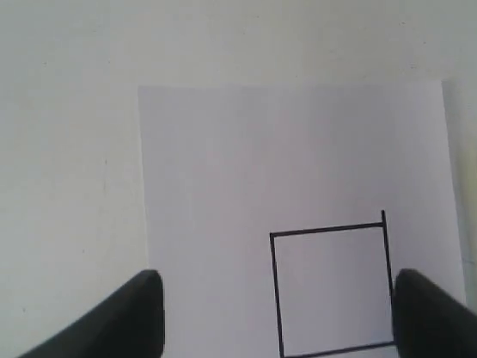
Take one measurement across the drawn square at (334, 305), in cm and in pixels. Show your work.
Physical size ≈ 8.3 cm
Endpoints: (327, 228), (339, 352)
Size in pixels = √((339 − 327)² + (352 − 228)²) = 125 px
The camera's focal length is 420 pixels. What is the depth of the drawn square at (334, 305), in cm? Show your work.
Distance from the camera = focal length × physical size / size in pixels = 420 × 8.3 / 125 = 27.9 cm
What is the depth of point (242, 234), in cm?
28.3
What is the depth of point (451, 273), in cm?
31.2
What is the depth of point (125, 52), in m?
0.281
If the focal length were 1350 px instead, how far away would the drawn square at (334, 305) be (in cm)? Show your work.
Distance from the camera = focal length × physical size / size in pixels = 1350 × 8.3 / 125 = 89.6 cm
